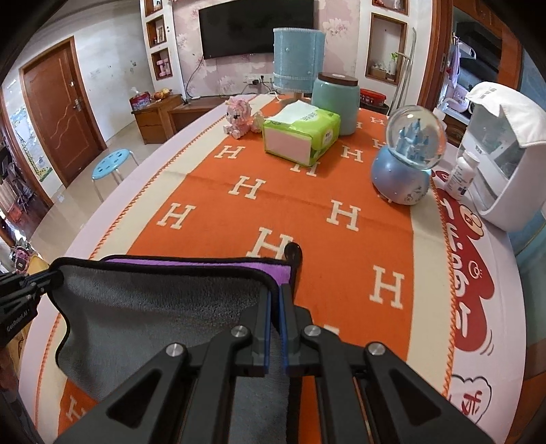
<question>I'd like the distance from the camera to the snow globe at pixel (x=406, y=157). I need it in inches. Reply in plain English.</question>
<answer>In camera coordinates, the snow globe at pixel (x=406, y=157) has a depth of 9.5 in.</answer>
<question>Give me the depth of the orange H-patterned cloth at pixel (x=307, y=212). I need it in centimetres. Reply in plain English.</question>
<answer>The orange H-patterned cloth at pixel (x=307, y=212) appears at a camera distance of 28.1 cm.</answer>
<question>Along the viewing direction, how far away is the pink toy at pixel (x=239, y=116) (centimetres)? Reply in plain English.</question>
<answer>Along the camera's viewing axis, the pink toy at pixel (x=239, y=116) is 38.4 cm out.</answer>
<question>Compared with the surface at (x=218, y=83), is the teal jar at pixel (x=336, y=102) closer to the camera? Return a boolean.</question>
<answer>True</answer>
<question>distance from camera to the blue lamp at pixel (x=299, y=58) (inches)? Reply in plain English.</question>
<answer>Relative to the camera, the blue lamp at pixel (x=299, y=58) sits at a depth of 14.6 in.</answer>
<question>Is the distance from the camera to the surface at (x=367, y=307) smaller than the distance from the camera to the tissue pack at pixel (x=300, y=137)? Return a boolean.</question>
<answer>True</answer>
